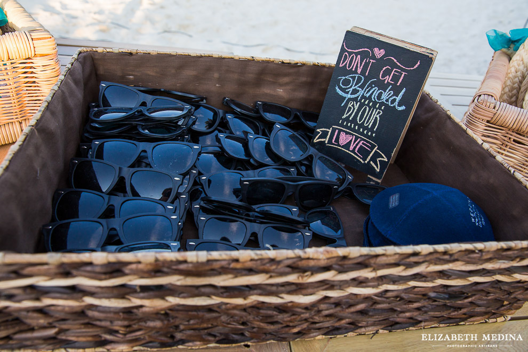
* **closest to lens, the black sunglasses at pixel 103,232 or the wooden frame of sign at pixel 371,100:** black sunglasses
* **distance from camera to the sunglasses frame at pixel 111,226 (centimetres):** 51.2
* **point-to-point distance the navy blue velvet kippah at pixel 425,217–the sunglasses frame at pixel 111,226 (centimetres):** 32.9
